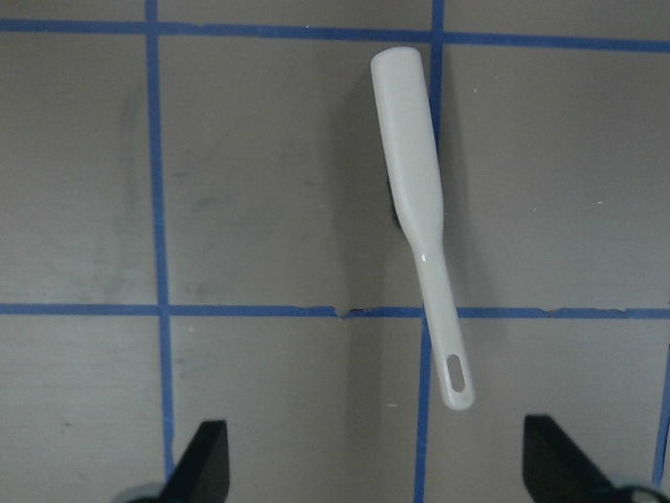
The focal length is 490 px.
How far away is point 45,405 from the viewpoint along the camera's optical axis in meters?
0.442

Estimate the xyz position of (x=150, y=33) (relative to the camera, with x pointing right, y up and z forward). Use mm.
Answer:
(-151, 179, 394)

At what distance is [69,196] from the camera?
1.352 feet

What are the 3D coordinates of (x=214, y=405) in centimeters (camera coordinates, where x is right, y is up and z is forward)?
(-11.3, -14.0, 44.8)

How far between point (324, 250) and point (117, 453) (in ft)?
0.889

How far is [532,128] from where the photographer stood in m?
0.417

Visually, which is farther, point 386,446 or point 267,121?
point 386,446

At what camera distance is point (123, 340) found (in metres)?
0.435

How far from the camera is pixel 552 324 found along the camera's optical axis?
1.466 ft

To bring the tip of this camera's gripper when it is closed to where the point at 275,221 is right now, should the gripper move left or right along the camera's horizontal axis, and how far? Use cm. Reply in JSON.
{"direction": "left", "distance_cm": 6.5}

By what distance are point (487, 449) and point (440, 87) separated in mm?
337

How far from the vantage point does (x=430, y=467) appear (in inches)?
18.39

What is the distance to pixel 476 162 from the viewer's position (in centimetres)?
42.0

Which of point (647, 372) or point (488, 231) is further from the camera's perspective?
point (647, 372)

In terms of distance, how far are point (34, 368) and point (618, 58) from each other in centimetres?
57.8

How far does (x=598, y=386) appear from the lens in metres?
0.459

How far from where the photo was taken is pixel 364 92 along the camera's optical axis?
407mm

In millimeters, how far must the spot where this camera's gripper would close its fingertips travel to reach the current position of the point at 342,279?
275

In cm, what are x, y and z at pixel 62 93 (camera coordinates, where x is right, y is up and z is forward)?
(-22.5, 13.1, 39.8)

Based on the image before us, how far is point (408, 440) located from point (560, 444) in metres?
0.360

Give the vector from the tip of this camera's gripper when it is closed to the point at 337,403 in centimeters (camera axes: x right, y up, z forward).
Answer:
(-1.1, -8.2, 29.2)

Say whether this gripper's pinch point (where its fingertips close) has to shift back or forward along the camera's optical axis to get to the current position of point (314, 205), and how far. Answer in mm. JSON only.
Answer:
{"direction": "forward", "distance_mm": 261}

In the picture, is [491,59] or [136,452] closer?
[491,59]

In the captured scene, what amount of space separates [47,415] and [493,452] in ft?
1.372

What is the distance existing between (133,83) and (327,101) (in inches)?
6.29
